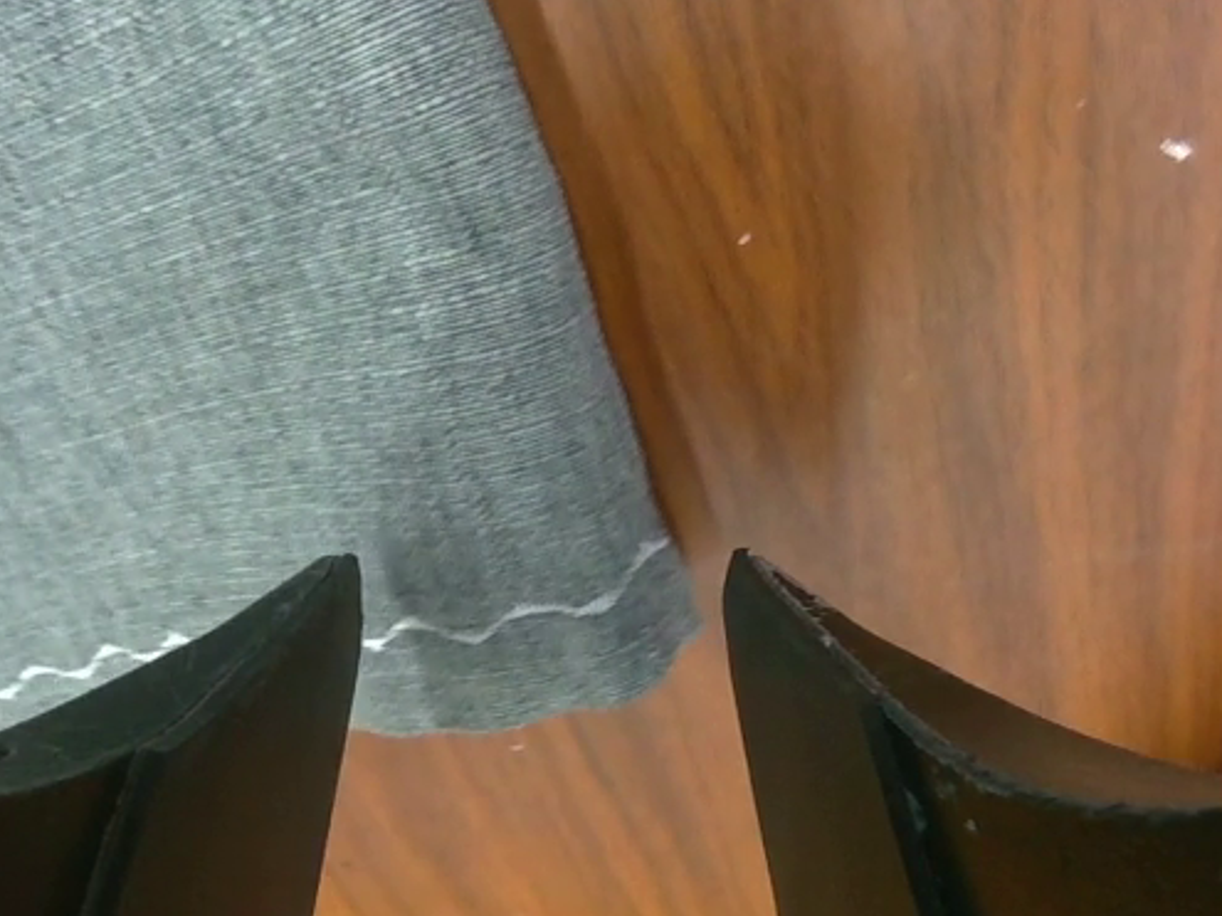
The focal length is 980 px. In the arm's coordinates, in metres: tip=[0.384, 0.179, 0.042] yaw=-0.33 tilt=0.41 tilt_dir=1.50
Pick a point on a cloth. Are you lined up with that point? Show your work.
Cloth: at (164, 287)
Where the gripper would land: (558, 482)
Offset right in the image ≈ -0.070 m
Offset up in the image ≈ 0.033 m
Image right, in the arm's axes = (cos(yaw), sin(yaw)) = (cos(-0.33), sin(-0.33)) = (0.946, -0.324)
Image up, in the arm's axes = (-sin(yaw), cos(yaw)) = (0.324, 0.946)
Move = offset right * image right + offset up * image up = -0.070 * (0.946, -0.324) + 0.033 * (0.324, 0.946) = (-0.056, 0.054) m
New position = tip + move = (0.384, 0.179) + (-0.056, 0.054) = (0.328, 0.233) m
Distance to move = sqrt((-0.056)^2 + 0.054^2) = 0.078 m
Lined up (within 0.02 m)? 0.078 >= 0.02, so no
